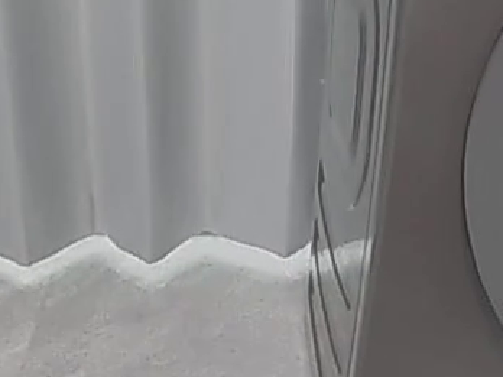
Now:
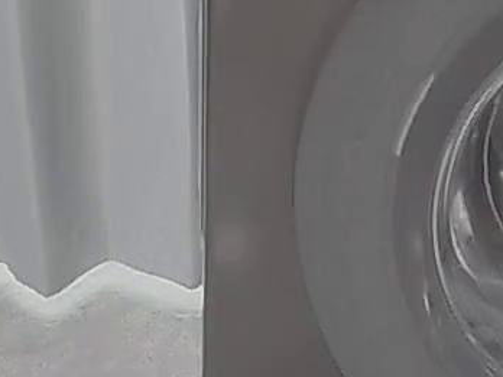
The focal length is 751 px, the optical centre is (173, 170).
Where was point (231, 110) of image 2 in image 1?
[413, 80]
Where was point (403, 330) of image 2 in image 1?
out of view
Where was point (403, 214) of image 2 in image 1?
out of view
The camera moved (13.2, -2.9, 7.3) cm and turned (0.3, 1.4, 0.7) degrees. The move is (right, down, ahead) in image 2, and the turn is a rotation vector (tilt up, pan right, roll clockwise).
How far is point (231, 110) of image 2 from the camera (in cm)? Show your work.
Same point in image 1: (413, 80)
Lens distortion: too large to triangulate
Estimated depth ≈ 49.6 cm
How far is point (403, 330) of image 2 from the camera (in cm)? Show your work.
Same point in image 1: out of view, so can't triangulate
Estimated depth ≈ 51.1 cm
